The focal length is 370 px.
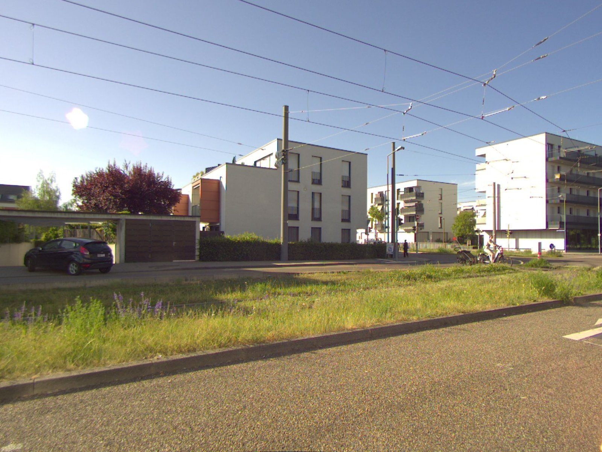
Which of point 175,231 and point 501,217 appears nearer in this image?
point 175,231

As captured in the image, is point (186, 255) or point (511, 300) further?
point (186, 255)

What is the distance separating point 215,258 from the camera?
22.3 m

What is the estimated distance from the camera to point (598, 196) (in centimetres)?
6185

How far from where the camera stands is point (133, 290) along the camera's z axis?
9649mm

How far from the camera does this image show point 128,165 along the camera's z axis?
27574 mm

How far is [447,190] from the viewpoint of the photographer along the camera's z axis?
80639mm

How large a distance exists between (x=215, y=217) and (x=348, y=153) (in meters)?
13.3

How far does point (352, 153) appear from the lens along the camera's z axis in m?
33.5

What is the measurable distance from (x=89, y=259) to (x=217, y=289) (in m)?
7.55

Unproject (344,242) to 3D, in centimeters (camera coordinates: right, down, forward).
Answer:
(317, 118, 2763)

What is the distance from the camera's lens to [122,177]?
89.2 feet

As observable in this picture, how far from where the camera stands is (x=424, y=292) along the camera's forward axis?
8.70 meters

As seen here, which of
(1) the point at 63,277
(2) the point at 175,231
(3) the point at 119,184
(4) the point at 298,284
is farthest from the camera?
(3) the point at 119,184

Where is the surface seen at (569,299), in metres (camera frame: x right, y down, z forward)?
(6.08, 1.60, 8.55)

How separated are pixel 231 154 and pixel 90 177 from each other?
11.0 m

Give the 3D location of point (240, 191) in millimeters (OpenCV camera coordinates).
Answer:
(-4523, -2457, 27361)

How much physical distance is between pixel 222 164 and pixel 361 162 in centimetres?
1342

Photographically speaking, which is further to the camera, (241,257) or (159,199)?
(159,199)

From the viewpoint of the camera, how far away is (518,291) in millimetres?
8309

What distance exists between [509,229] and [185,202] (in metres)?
50.0

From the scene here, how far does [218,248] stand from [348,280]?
484 inches

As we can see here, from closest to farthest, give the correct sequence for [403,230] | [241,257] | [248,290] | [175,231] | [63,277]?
[248,290] → [63,277] → [175,231] → [241,257] → [403,230]
